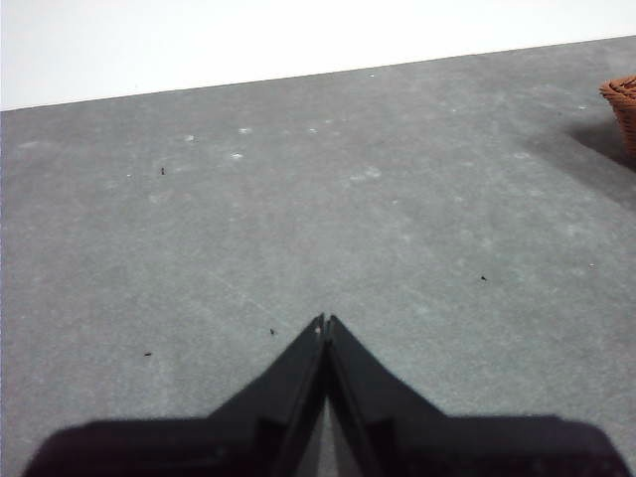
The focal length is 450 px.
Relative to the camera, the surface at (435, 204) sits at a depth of 39.2 cm.
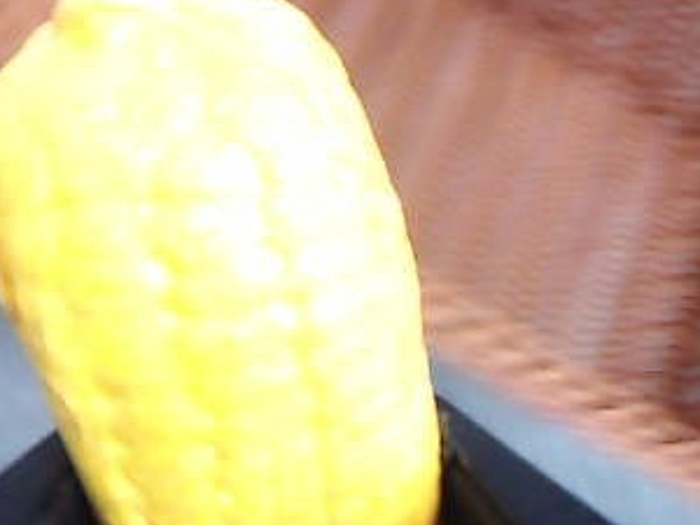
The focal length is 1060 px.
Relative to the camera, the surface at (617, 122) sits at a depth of 42.8 cm.
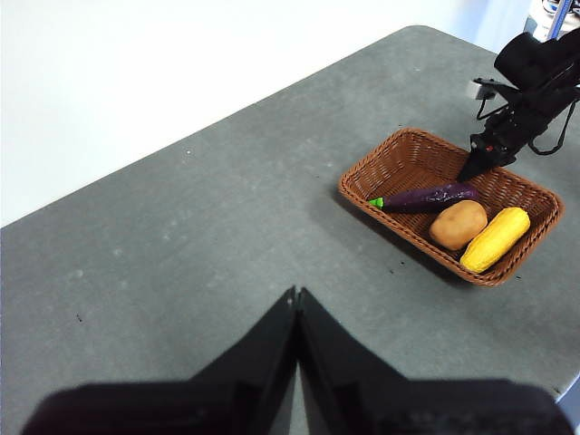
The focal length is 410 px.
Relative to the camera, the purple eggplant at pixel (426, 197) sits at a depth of 65.6 cm.
